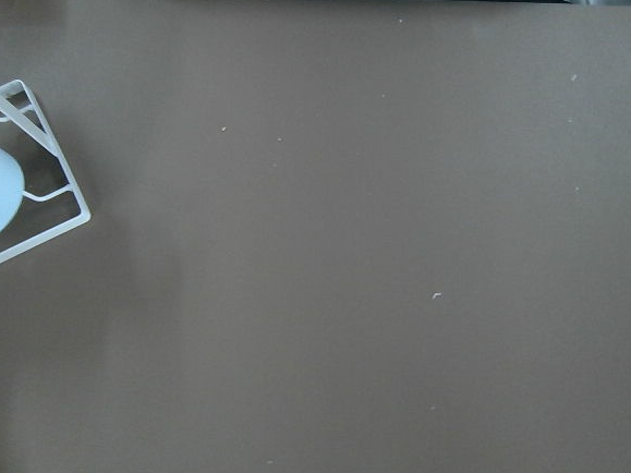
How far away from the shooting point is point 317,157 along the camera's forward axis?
0.419 meters

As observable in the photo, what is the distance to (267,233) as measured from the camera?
403 mm

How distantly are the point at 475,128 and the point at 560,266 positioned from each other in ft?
0.438

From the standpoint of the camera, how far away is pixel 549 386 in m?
0.383

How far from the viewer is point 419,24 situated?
0.451 metres

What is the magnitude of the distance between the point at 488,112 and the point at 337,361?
0.806 feet

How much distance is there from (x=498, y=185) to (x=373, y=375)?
186mm

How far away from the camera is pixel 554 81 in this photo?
0.442 m

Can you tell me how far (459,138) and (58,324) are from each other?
13.77 inches

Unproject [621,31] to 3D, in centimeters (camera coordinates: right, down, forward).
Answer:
(28.0, -18.8, 45.6)

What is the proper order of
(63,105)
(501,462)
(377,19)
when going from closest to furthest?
(501,462) < (63,105) < (377,19)

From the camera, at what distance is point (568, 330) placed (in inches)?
15.49

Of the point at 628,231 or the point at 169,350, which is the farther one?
the point at 628,231

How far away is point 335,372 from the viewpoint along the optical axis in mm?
380

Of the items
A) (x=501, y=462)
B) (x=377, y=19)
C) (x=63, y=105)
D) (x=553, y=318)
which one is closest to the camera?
(x=501, y=462)

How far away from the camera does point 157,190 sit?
0.408 metres

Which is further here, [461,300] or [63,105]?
[63,105]

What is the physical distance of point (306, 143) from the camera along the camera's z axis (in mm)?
421

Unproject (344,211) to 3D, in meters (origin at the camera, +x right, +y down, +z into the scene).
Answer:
(0.024, -0.020, 0.409)

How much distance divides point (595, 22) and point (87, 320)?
0.505 meters

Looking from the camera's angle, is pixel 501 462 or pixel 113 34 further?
pixel 113 34

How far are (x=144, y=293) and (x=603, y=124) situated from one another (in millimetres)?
407

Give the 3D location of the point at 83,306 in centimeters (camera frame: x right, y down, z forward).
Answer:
(-17.5, 5.3, 38.4)
